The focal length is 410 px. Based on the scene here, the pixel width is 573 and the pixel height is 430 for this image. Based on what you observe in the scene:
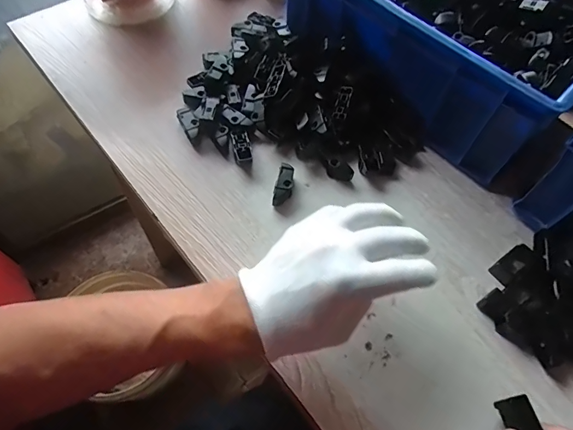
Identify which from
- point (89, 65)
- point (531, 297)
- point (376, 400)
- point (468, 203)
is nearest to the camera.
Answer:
point (376, 400)

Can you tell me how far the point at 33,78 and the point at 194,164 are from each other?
1024mm

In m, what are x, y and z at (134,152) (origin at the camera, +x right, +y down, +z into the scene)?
(-0.169, -0.069, 0.454)

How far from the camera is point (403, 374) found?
13.77 inches

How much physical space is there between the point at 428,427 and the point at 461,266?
0.152 meters

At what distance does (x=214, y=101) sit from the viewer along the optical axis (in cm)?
44.7

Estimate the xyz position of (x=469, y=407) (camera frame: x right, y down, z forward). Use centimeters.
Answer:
(15.0, 15.8, 33.6)

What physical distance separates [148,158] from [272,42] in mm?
201

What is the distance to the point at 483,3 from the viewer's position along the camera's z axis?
48.7 cm

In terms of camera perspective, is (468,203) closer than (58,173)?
Yes

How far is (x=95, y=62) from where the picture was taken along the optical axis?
509mm

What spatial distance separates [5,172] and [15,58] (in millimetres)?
314

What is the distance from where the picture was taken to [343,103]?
0.446 metres

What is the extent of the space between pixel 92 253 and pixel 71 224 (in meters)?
0.099

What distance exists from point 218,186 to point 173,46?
0.259m

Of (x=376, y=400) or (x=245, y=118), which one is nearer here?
(x=376, y=400)

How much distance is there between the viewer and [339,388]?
1.121 feet

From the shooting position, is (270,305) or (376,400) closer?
(270,305)

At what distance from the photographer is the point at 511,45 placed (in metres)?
0.465

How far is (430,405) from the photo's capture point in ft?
1.110

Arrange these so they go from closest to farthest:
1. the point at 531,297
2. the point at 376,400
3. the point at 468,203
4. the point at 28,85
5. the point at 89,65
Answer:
1. the point at 376,400
2. the point at 531,297
3. the point at 468,203
4. the point at 89,65
5. the point at 28,85

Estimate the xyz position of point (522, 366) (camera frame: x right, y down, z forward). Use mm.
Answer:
(206, 132, 357)

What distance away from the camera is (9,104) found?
1.224m
